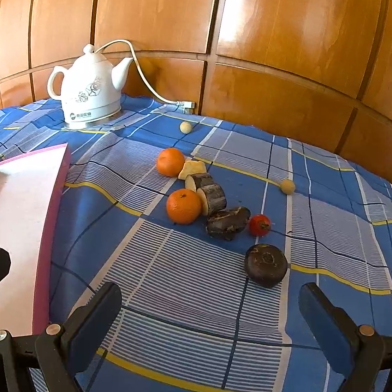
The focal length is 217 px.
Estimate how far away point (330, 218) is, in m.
0.302
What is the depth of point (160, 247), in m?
0.221
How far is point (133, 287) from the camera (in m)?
0.182
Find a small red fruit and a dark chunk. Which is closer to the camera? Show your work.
Small red fruit: at (259, 225), depth ≈ 24.1 cm
Dark chunk: at (227, 222), depth ≈ 21.7 cm
Depths: 21.7 < 24.1
Answer: dark chunk
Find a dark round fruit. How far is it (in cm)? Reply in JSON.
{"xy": [265, 264], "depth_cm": 20.0}
